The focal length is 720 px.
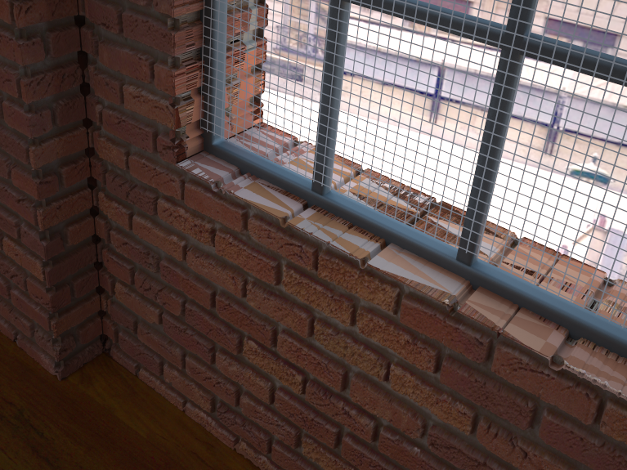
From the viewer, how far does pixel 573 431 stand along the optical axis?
1.11 m

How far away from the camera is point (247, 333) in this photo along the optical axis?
4.99 ft

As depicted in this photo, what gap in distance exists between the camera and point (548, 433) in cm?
114

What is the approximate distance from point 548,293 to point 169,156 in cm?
76

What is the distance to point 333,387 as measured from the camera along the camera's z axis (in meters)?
1.44

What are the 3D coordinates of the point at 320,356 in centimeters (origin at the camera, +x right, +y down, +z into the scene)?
(1, 23, 141)

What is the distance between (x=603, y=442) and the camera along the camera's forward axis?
109cm

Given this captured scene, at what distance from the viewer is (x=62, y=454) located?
1.71 metres

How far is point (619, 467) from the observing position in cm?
109

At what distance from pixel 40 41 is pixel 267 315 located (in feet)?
2.30

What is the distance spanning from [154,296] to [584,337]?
3.18ft

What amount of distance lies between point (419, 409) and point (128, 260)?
784mm

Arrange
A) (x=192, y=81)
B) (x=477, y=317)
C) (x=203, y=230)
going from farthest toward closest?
(x=203, y=230) → (x=192, y=81) → (x=477, y=317)

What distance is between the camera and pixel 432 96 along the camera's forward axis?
4.88 meters

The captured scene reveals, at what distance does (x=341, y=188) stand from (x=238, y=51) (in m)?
0.35

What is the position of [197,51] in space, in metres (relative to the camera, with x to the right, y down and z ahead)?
(-0.23, -0.35, 1.36)

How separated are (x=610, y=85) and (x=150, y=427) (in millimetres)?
3606

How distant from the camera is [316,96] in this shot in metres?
5.33

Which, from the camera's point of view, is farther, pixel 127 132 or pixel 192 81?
pixel 127 132

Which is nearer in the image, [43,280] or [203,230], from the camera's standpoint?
[203,230]

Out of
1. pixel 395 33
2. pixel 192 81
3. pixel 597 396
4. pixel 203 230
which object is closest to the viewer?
pixel 597 396

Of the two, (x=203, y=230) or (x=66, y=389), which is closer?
(x=203, y=230)

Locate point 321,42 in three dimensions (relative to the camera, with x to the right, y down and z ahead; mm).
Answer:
(59, -1384, 5076)
